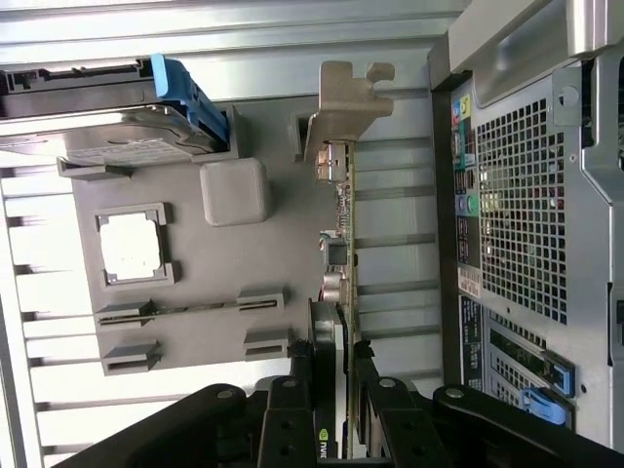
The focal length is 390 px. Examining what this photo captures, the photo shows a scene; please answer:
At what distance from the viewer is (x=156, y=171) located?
0.996 ft

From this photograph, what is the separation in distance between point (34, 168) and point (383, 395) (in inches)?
13.26

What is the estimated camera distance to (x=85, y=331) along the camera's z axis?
1.059 feet

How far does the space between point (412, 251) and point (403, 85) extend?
0.14 meters

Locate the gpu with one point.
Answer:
(343,244)

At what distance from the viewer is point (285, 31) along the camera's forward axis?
30.4cm

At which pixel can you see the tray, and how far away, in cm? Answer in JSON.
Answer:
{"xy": [253, 253], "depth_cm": 31.4}

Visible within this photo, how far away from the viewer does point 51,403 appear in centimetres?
32.9

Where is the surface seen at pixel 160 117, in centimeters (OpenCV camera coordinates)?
(-6.6, -5.3, 16.8)

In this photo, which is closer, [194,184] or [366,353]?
[366,353]

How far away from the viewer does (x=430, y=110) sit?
29.9 cm

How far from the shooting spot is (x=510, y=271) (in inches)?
9.07

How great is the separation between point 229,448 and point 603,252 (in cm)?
16.1

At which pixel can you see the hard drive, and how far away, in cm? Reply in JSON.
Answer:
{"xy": [107, 136], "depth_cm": 18.4}

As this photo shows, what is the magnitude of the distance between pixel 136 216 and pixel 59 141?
4.59 inches

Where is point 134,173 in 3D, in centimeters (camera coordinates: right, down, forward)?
(-14.1, -5.2, 30.4)

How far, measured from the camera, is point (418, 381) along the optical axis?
33.1cm

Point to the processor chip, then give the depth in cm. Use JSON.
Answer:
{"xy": [132, 246], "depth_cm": 29.5}

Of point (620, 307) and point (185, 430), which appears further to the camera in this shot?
point (620, 307)

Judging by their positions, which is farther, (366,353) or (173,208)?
(173,208)

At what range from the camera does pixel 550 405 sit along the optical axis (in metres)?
0.19
